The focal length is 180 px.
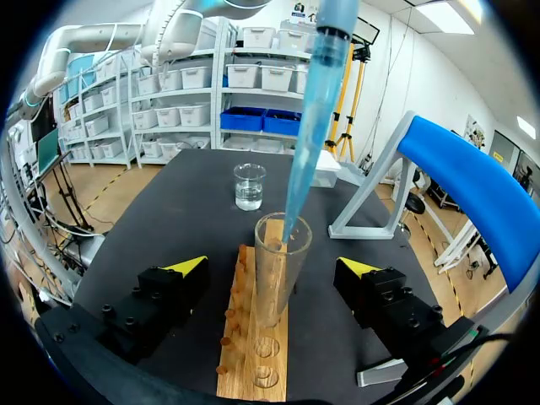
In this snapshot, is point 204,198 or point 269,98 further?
point 269,98

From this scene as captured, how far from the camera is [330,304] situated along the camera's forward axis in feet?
0.735

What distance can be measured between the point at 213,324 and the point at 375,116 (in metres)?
2.661

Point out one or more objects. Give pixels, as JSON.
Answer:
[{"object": "glass test tube", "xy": [278, 270]}, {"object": "rack", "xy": [254, 364]}, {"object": "beaker", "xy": [251, 186]}]

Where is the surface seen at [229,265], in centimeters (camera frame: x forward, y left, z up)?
(26.7, 7.2, -11.0)

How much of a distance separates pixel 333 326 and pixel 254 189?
0.928ft

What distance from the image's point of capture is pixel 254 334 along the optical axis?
120 mm

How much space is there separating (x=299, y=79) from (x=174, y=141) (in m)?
1.592

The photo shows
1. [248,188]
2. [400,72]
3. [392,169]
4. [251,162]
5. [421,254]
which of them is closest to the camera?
[248,188]

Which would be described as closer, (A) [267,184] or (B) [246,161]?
(A) [267,184]

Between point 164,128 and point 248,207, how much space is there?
1890mm

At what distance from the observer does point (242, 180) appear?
0.337 metres

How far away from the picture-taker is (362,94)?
183.3cm

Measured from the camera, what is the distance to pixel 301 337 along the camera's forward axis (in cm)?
18.1

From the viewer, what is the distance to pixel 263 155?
2.073 feet

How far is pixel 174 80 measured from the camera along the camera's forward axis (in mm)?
1356

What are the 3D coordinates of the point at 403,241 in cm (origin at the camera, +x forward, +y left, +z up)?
(33.6, -31.3, -10.8)

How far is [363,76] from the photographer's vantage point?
167.9 cm
